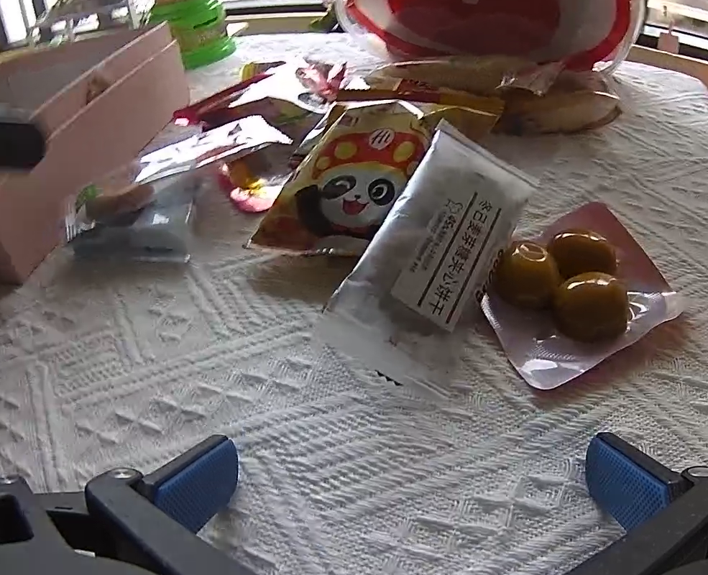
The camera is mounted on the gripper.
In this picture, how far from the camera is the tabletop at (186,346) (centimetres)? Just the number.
19.2
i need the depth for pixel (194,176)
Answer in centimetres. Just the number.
25.2
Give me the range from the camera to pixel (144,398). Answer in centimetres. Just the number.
17.6
